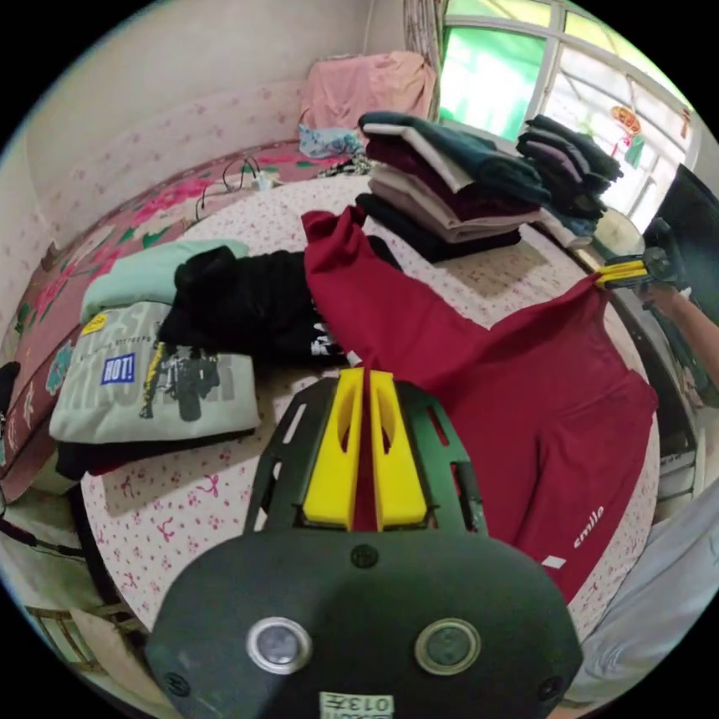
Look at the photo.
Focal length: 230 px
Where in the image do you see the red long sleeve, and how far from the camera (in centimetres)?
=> (548, 401), 25 cm
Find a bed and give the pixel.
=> (187, 494)
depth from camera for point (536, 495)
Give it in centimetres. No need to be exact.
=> 19
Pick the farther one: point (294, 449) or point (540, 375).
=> point (540, 375)
